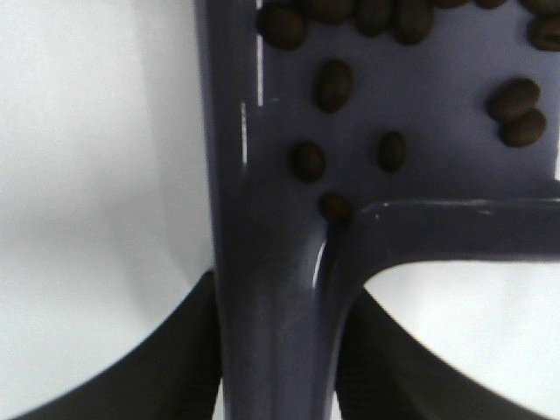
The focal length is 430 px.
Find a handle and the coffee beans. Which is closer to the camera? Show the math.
Handle: pixel (276, 306), depth ≈ 12.7 cm
Coffee beans: pixel (333, 82), depth ≈ 9.9 cm
Comparison: 9.9 < 12.7
Closer: coffee beans
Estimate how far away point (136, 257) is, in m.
0.13
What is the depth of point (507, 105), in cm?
10.4
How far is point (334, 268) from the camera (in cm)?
12.4
